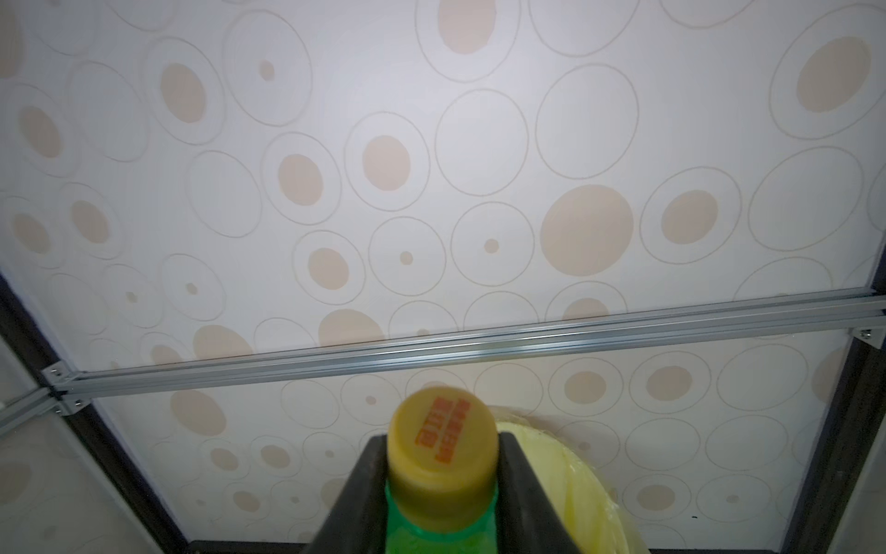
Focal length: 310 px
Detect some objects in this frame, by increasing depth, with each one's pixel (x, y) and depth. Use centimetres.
1. yellow plastic bag: [596, 524]; 36.3 cm
2. silver aluminum rail: [624, 339]; 38.4 cm

